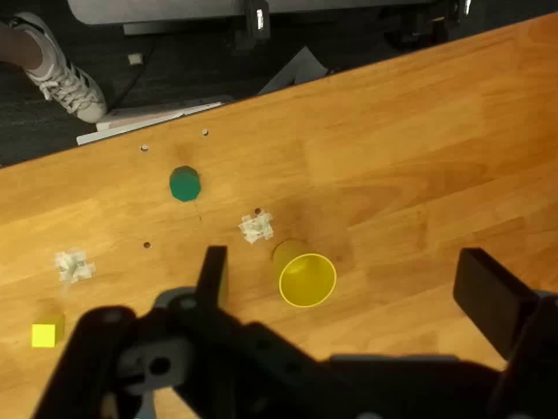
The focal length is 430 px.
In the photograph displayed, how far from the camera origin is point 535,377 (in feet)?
0.271

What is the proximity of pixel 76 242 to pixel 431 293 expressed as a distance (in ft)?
1.811

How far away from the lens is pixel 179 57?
47.43 inches

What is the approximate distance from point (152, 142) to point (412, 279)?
0.454 metres

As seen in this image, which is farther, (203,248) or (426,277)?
(426,277)

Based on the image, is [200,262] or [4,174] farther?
[200,262]

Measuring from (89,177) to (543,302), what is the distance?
1.711ft

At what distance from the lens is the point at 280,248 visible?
60.9 cm

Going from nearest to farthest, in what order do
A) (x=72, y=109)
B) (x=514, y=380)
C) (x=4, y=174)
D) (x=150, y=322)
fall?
(x=514, y=380) → (x=150, y=322) → (x=4, y=174) → (x=72, y=109)

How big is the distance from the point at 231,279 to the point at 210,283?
505 millimetres

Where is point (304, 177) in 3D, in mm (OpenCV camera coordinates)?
(36, -45, 603)

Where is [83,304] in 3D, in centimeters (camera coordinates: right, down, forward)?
(-27.2, 13.1, 58.0)

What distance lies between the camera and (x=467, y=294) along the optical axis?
155 mm

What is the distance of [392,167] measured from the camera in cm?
63.1

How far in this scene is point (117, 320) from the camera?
4.07 inches

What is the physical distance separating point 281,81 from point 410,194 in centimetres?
64.1

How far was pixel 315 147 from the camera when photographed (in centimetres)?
59.3

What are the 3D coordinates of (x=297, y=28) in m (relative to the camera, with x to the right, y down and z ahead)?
(0.054, -0.532, 1.263)

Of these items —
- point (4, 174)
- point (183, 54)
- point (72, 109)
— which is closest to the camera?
point (4, 174)

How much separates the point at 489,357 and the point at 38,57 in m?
1.108

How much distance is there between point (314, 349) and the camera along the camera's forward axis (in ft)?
2.280

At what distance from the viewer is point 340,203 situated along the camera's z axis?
0.629 m
